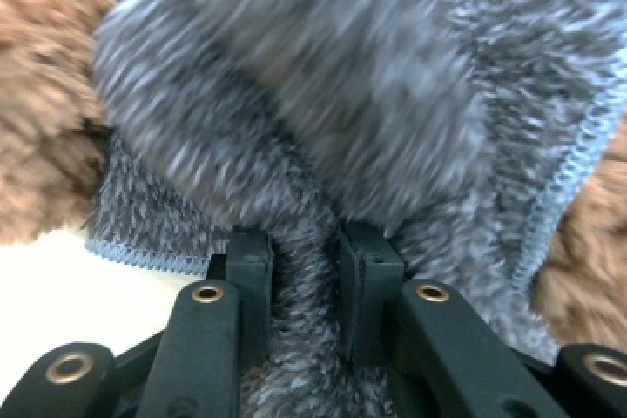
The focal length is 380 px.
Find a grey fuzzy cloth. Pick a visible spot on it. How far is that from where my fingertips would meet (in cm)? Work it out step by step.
Where the fingertips would meet: pixel (294, 230), depth ≈ 11.2 cm
Grey fuzzy cloth: pixel (411, 117), depth ≈ 8.0 cm
Ahead = object depth − fingertip depth = 8.0 − 11.2 = -3.2 cm
Right of the fingertips ≈ 2.2 cm
Down from the fingertips ≈ -2.6 cm
Straight-line distance = √(ahead² + right² + down²) = √((-3.2)² + 2.2² + (-2.6)²) = 4.7 cm
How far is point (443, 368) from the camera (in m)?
0.054
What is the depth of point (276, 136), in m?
0.086
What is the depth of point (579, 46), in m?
0.077
